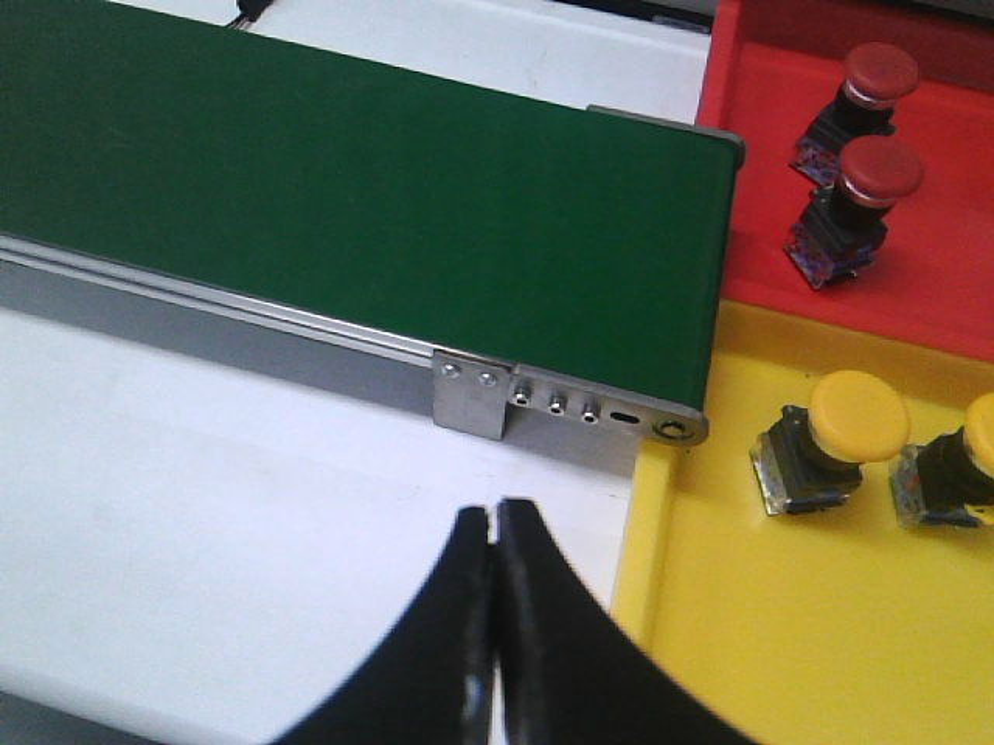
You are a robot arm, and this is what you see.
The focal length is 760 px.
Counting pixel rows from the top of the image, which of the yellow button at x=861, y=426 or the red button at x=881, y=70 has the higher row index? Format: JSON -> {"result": "the yellow button"}
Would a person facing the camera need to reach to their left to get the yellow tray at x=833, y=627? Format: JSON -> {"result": "yes"}
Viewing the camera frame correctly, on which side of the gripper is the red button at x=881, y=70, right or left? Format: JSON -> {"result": "right"}
